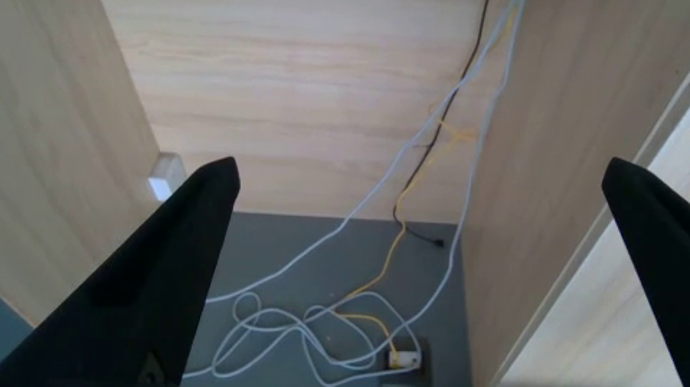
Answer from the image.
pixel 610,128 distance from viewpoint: 0.469 metres.
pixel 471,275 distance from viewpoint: 1.017 metres.
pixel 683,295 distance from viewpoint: 0.087 metres.
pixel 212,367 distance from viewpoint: 0.999 metres.
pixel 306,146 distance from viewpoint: 1.034 metres.
